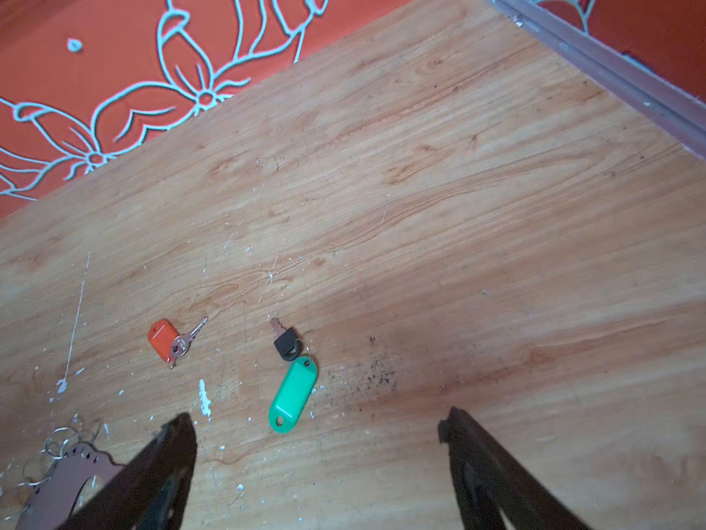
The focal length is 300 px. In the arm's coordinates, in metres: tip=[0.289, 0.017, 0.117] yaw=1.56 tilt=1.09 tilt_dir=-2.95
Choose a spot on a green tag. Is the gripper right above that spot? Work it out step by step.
Green tag: at (294, 391)
Going straight down, the gripper lands at: (387, 449)
Gap right in the picture ~ -0.060 m
Gap up in the picture ~ 0.033 m
Picture right, in the arm's axes = (cos(yaw), sin(yaw)) = (cos(1.56), sin(1.56)) = (0.011, 1.000)
Picture up, in the arm's axes = (-sin(yaw), cos(yaw)) = (-1.000, 0.011)
Move = gap right * picture right + gap up * picture up = -0.060 * (0.011, 1.000) + 0.033 * (-1.000, 0.011) = (-0.034, -0.060) m
New position = tip + move = (0.289, 0.017) + (-0.034, -0.060) = (0.255, -0.043) m
Distance to move = sqrt((-0.034)**2 + (-0.060)**2) = 0.069 m
Lined up (within 0.02 m)? 0.069 >= 0.02, so no
